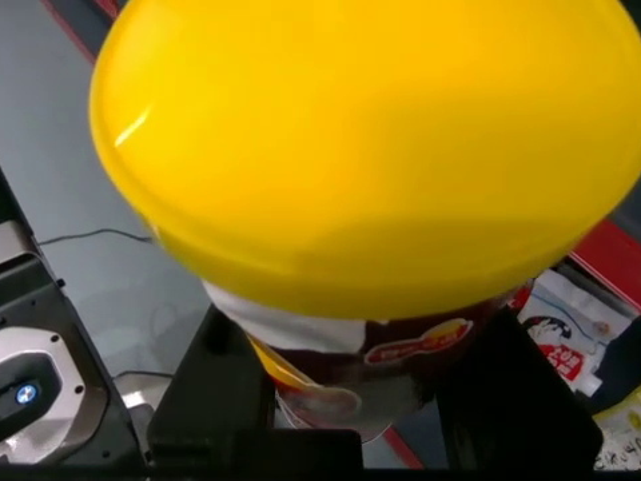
<question>I'd like to know which is nearer the camera: the spot at pixel (76, 106) or the spot at pixel (54, 203).
(1) the spot at pixel (76, 106)
(2) the spot at pixel (54, 203)</question>
<answer>(2)</answer>
<question>Along the viewing direction, how far away is the spot at pixel (633, 290)?
(1) 0.10 m
(2) 0.63 m
(3) 0.34 m
(4) 0.18 m</question>
<answer>(3)</answer>
<question>Say the depth of the spot at pixel (160, 306).
(1) 0.62 m
(2) 1.31 m</question>
<answer>(2)</answer>
